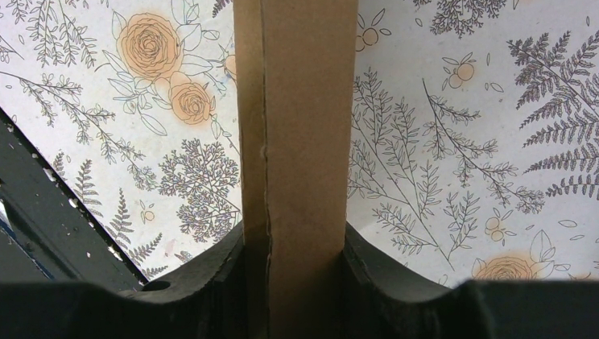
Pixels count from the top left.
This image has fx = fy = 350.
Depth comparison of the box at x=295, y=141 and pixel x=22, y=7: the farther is pixel x=22, y=7.
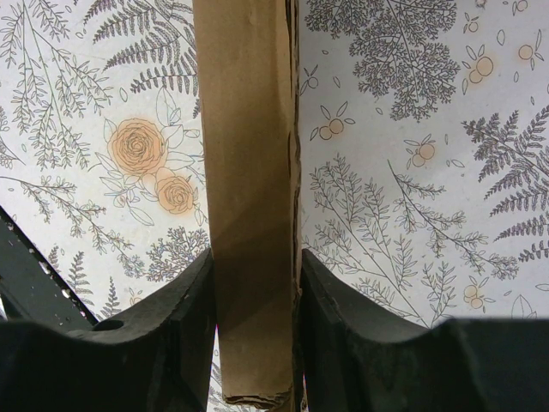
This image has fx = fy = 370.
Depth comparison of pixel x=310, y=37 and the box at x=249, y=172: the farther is pixel x=310, y=37.
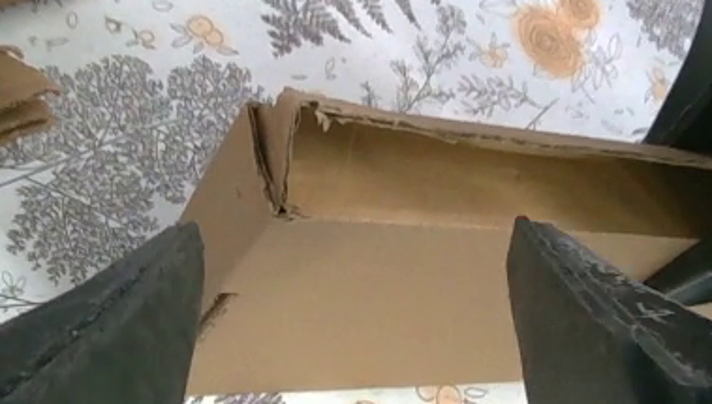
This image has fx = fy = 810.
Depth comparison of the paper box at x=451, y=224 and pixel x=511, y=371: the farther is pixel x=511, y=371.
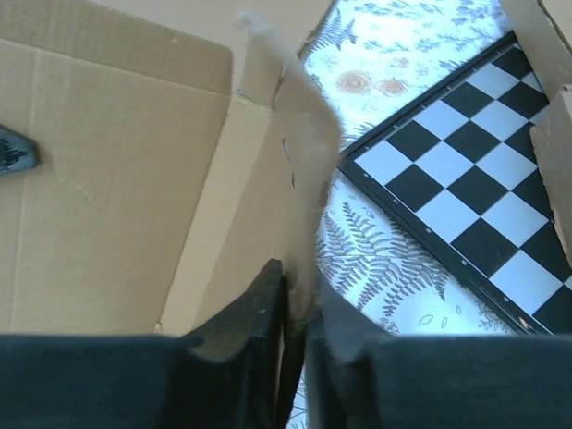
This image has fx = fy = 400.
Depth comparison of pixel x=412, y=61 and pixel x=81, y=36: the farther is pixel x=412, y=61.
